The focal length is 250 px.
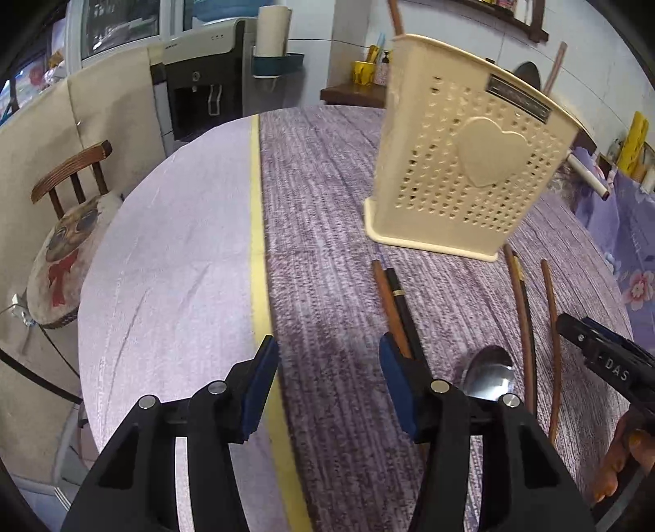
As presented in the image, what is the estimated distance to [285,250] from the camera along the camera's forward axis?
0.590 ft

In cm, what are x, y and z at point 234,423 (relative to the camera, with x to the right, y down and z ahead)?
(-2.6, 4.2, 5.9)

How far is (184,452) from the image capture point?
88 millimetres

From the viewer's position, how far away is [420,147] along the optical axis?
0.421ft

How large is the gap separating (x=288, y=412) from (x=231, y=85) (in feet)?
2.426

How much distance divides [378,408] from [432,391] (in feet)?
0.196

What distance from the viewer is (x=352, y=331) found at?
146 mm

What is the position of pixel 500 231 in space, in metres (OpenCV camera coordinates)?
(0.144, -0.036, 0.171)

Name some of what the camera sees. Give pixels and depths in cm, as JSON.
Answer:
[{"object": "spoon", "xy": [489, 377], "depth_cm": 11.0}]

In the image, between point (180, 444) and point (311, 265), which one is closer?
point (180, 444)

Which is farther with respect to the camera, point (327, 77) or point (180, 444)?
point (327, 77)

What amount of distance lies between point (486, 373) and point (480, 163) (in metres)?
0.127

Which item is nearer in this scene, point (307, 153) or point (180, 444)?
point (180, 444)

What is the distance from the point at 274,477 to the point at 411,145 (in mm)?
194

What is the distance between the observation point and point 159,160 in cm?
68.1

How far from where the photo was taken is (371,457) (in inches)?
3.97

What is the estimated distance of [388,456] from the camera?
0.332 ft

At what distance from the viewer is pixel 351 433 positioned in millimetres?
109
